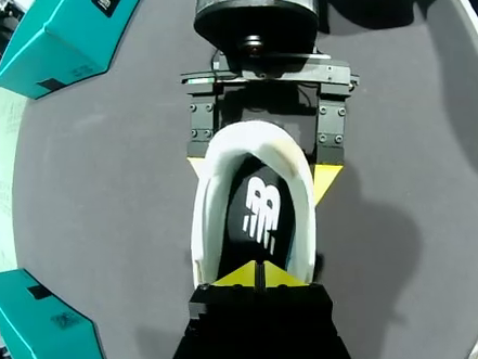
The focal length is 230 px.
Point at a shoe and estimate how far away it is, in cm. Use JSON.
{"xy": [255, 196], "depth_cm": 18.1}
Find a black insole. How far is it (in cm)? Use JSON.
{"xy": [260, 217], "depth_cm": 18.0}
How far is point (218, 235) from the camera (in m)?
0.16
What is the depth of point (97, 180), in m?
0.24
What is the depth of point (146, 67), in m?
0.25
